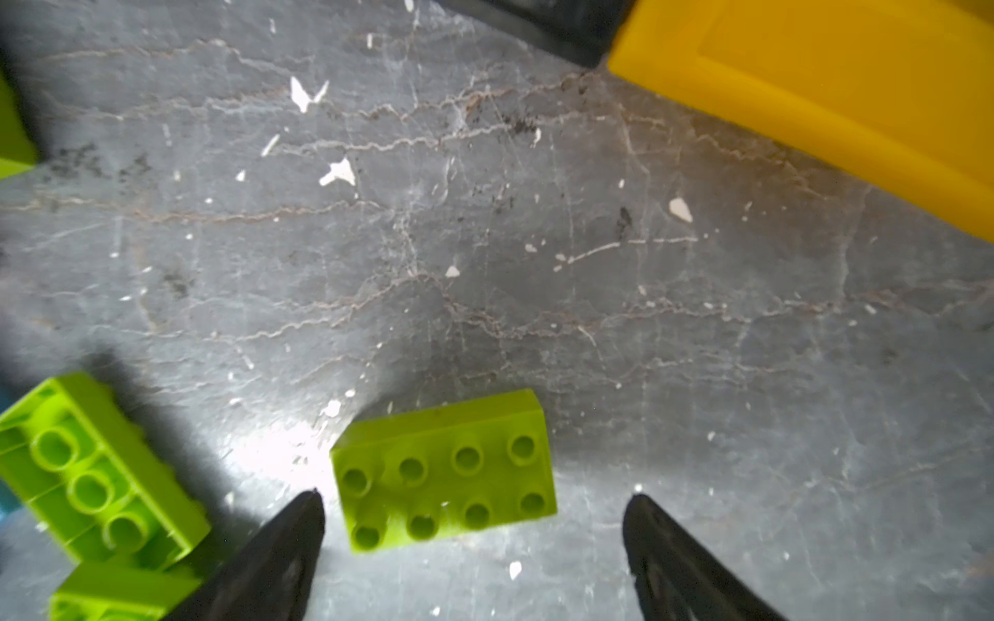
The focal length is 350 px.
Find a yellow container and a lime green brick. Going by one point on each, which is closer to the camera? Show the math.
Yellow container: at (864, 80), depth ≈ 7.4 cm
Lime green brick: at (447, 471), depth ≈ 9.9 cm
Comparison: 7.4 < 9.9
Answer: yellow container
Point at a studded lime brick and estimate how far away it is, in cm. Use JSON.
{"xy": [105, 591], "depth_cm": 10.0}
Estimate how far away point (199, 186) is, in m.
0.110
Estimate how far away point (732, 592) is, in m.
0.061
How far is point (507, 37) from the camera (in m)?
0.107
